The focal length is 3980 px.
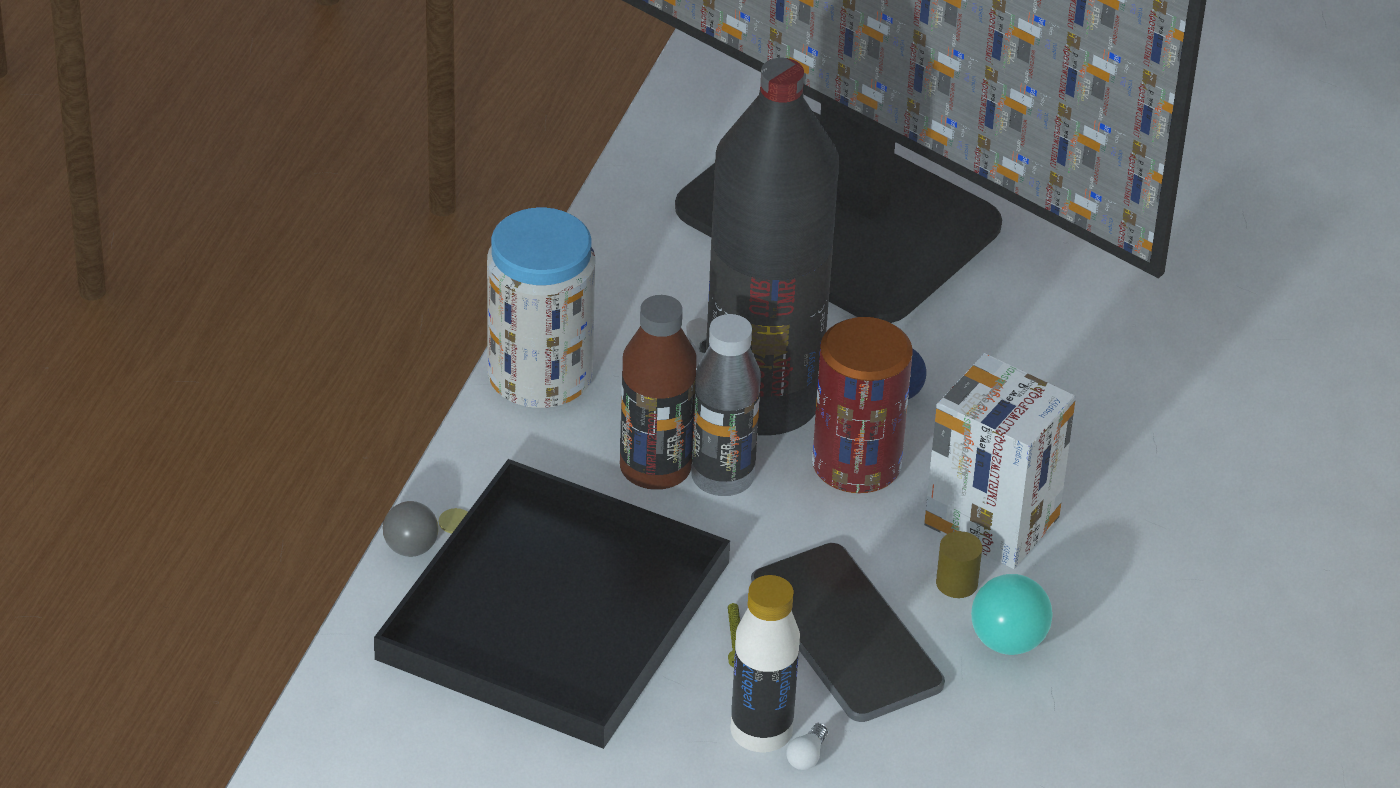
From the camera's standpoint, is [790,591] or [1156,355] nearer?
[790,591]

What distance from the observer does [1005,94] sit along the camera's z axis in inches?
115.48

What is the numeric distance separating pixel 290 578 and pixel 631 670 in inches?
42.36

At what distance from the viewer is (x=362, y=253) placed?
162.88 inches

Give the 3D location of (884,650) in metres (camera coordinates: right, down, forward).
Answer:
(0.129, 0.180, 2.792)

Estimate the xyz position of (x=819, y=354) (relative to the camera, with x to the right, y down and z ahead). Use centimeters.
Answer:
(8.8, -2.9, 293.2)

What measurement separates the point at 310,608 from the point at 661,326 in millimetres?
1044

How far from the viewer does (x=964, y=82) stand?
295.4 centimetres

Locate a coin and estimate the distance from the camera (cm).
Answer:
(451, 519), 287.9 cm

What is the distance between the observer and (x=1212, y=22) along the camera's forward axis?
333.5 centimetres

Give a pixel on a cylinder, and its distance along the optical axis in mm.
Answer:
(959, 564), 2818 mm

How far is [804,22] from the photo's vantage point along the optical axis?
3031 mm

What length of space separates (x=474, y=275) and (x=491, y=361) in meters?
1.165

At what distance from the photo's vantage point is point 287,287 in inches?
161.23

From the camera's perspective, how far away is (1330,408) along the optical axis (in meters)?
2.999

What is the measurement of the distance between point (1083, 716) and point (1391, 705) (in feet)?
0.714

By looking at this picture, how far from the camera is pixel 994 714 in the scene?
9.064 feet

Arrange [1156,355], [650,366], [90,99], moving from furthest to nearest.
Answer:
[90,99], [1156,355], [650,366]

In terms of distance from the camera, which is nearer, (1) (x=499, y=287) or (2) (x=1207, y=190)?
(1) (x=499, y=287)
